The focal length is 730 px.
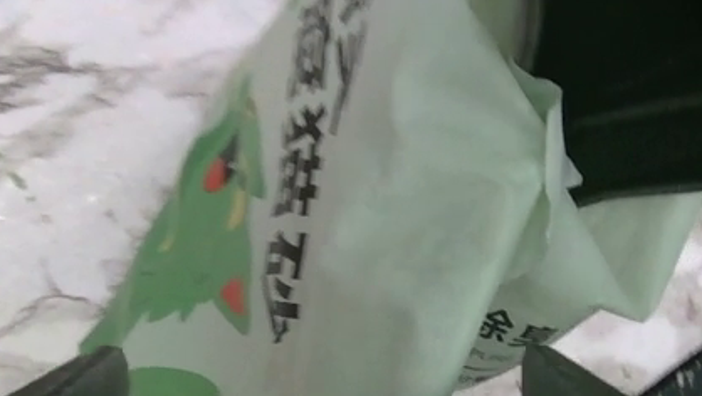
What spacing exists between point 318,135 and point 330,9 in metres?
0.036

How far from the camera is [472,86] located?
5.23 inches

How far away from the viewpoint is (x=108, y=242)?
1.078 ft

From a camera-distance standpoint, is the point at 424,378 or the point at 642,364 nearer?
the point at 424,378

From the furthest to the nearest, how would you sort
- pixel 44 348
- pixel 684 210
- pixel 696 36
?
pixel 44 348 > pixel 684 210 > pixel 696 36

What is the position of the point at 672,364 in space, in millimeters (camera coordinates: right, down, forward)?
(177, 92, 391)

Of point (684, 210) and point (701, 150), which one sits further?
point (684, 210)

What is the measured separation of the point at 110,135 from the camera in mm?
329

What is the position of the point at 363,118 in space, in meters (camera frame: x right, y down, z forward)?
(0.003, -0.016, 0.147)

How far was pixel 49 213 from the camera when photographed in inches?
12.73

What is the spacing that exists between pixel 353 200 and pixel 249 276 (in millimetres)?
69

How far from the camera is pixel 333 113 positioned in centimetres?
16.4

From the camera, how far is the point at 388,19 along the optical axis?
0.489 feet

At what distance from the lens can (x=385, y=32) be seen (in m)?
0.149

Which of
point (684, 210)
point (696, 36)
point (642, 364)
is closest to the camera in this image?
point (696, 36)

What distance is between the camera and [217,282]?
0.220 m

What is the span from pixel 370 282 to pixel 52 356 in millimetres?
238

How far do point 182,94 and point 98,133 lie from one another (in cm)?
4.1

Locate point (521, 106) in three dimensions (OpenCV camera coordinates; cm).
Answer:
(3.0, -1.6, 13.1)

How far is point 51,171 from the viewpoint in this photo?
0.324m

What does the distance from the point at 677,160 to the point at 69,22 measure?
0.272 metres

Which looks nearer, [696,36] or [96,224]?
[696,36]

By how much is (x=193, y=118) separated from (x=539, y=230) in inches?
9.21
